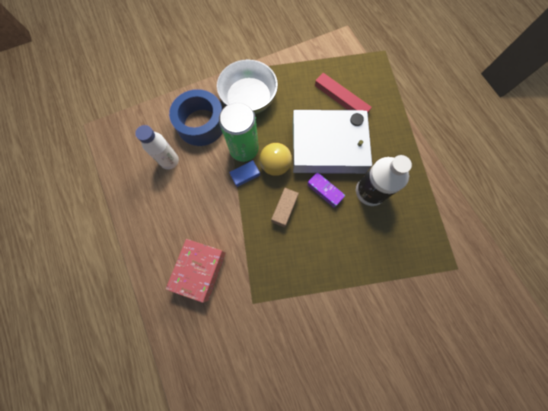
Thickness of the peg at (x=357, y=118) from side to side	2.9 centimetres
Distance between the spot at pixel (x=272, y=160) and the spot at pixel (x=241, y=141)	7.0 centimetres
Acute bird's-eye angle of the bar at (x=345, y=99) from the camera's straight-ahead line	48 degrees
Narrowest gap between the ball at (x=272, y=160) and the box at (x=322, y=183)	4.9 centimetres
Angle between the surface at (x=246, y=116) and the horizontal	0 degrees
